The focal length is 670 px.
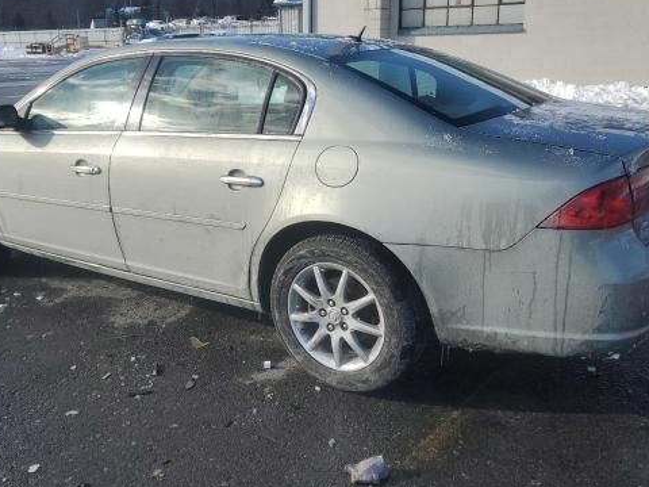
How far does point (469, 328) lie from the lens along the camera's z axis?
2677 mm

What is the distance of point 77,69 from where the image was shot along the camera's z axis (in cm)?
386

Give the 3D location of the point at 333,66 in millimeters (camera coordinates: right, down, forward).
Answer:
(40, -806, 3025)

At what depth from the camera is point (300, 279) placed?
9.82ft

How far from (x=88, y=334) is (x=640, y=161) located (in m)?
2.84

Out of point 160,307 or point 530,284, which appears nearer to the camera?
point 530,284

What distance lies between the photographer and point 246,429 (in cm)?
276

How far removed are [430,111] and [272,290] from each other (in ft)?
3.50

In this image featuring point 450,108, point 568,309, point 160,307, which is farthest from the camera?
point 160,307

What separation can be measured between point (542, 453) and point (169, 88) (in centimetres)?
246

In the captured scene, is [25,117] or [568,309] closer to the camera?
[568,309]

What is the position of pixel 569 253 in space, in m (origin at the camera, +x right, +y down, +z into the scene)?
(0.88, 0.04, 2.43)

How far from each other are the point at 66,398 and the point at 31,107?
6.49ft

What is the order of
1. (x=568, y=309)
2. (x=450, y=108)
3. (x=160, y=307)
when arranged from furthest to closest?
1. (x=160, y=307)
2. (x=450, y=108)
3. (x=568, y=309)

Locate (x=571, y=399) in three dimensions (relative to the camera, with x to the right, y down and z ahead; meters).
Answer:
(1.06, 0.67, 2.92)

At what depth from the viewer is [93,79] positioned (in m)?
3.81

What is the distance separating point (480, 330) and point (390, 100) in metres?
1.03

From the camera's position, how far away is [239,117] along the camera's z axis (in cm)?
317

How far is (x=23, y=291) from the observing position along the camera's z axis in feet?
14.0

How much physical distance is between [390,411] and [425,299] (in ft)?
1.67

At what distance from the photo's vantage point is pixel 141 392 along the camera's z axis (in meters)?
3.05

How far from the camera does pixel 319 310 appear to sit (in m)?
3.00

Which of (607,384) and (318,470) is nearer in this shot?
(318,470)
